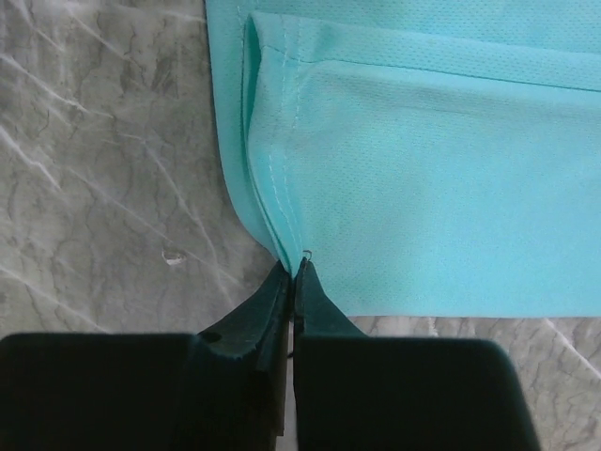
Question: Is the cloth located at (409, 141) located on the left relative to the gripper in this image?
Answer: no

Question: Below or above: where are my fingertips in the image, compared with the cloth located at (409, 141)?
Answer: The fingertips appear below the cloth located at (409, 141) in the image.

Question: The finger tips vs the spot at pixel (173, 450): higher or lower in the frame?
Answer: In the frame, the finger tips appear higher than the spot at pixel (173, 450).

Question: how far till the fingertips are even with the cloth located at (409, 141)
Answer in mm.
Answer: Estimated 31 mm.

